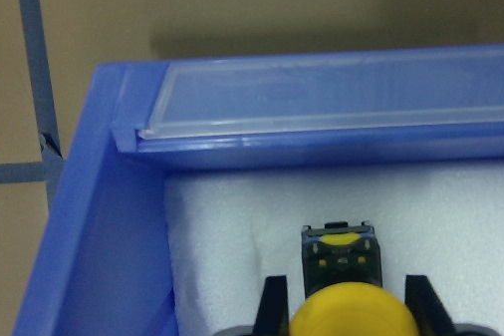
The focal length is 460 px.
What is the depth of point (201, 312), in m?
0.205
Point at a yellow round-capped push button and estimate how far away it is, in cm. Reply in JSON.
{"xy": [352, 329], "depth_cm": 12.6}
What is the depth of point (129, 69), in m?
0.172
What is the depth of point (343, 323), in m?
0.126
